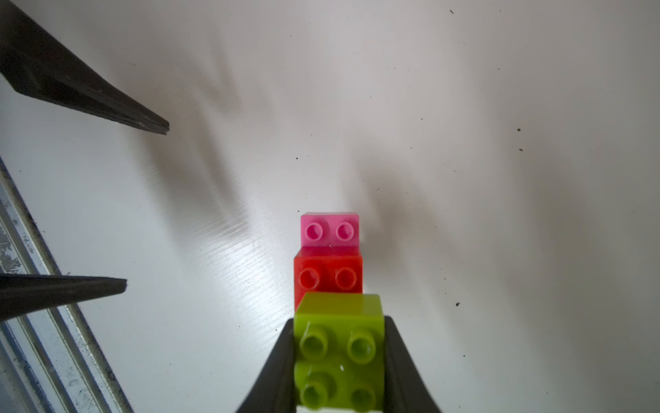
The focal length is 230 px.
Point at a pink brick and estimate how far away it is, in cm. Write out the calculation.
Location: (326, 230)
Edges: (300, 229), (359, 229)
Apparent span = 359 - 300 = 59 px
Real span ≈ 2.9 cm
Depth = focal length · real span / apparent span = 230 · 2.9 / 59 = 11.3 cm
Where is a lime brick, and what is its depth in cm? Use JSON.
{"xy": [338, 320], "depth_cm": 7.9}
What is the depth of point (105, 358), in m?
0.224
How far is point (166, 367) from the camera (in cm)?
22.3
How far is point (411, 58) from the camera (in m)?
0.215
